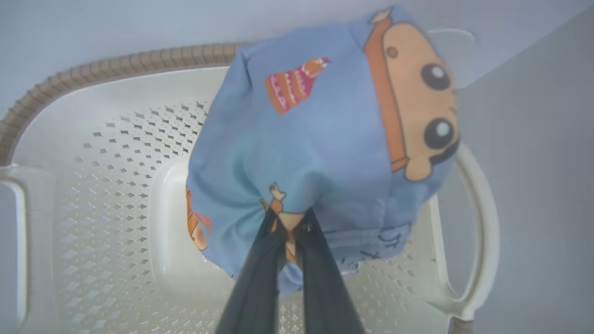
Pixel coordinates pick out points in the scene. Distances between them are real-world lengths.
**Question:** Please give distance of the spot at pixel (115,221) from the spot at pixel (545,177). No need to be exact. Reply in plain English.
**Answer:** Best guess: 0.46 m.

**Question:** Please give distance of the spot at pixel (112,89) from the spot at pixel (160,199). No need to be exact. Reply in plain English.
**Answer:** Best guess: 0.14 m.

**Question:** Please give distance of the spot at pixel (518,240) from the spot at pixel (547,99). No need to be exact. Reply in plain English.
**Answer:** Best guess: 0.18 m.

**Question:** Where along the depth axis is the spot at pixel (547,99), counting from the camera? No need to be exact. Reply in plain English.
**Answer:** Looks like 0.26 m.

